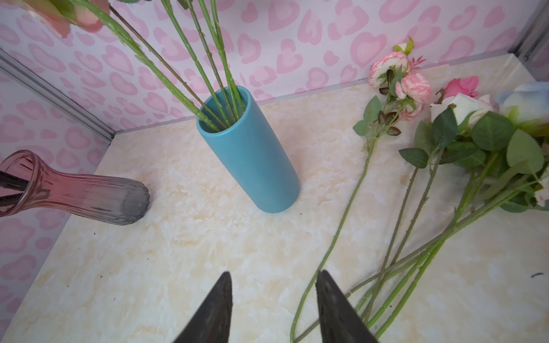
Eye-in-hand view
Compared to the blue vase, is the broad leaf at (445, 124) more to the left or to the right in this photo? right
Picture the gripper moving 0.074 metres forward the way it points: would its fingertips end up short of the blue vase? yes
